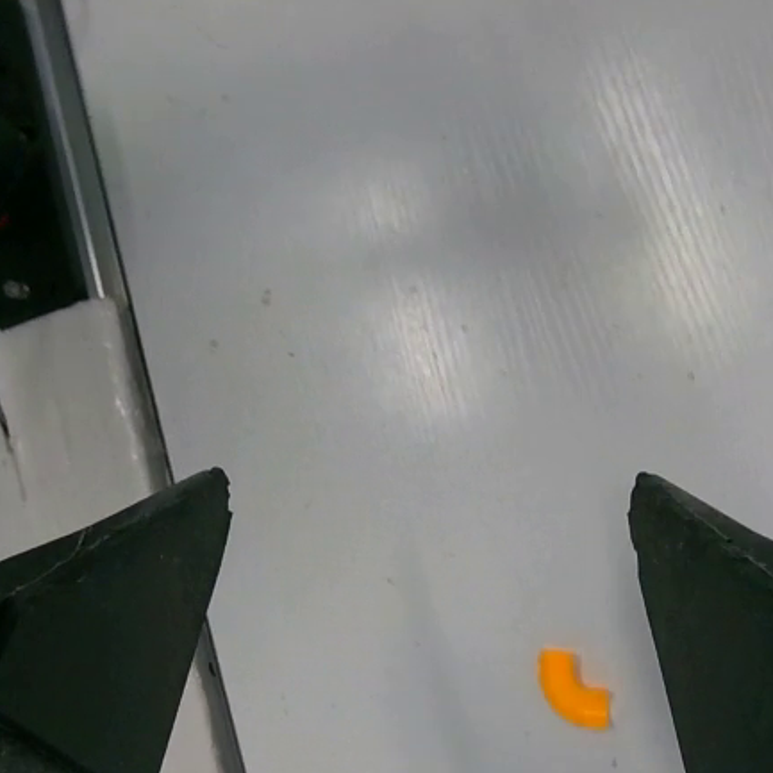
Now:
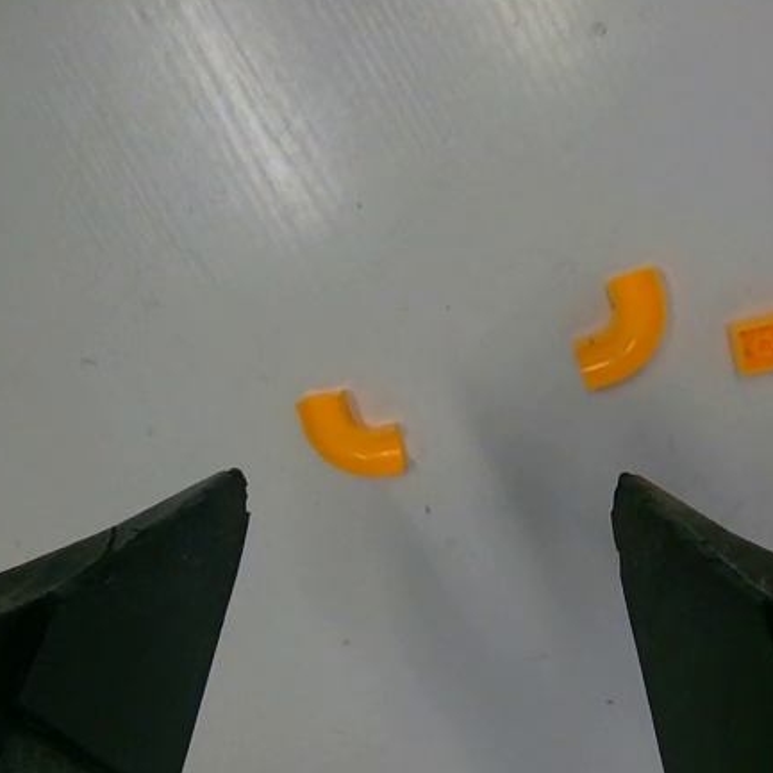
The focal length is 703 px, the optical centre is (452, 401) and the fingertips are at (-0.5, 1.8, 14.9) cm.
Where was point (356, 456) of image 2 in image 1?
[571, 706]
